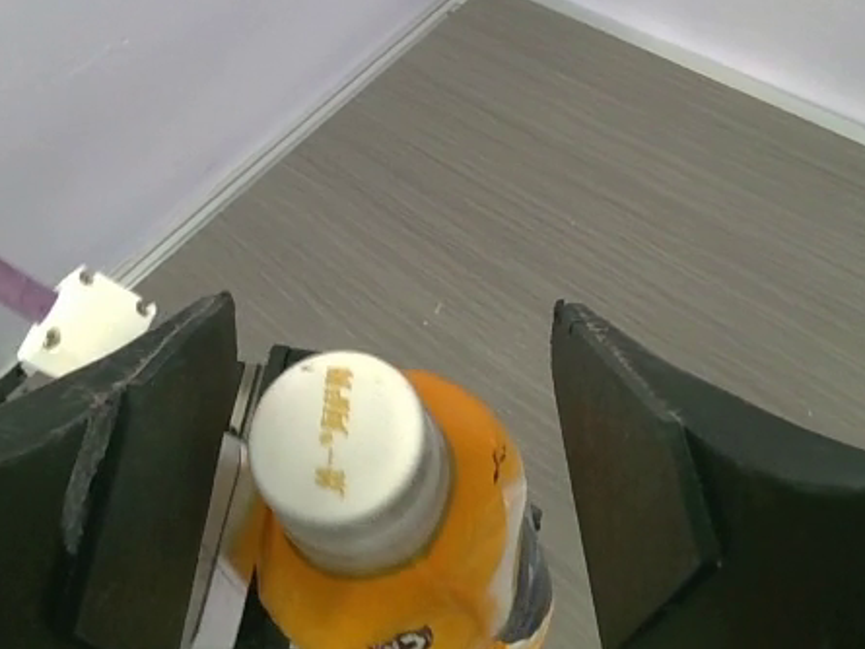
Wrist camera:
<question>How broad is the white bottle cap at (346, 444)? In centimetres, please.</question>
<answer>about 2.5 centimetres</answer>
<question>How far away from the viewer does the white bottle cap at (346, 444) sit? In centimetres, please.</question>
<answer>about 10.8 centimetres</answer>
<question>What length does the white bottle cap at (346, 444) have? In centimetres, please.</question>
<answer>about 3.6 centimetres</answer>
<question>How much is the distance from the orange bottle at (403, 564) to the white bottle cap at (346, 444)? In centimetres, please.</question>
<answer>about 3.0 centimetres</answer>
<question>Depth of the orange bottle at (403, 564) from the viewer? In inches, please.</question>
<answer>about 4.9 inches</answer>
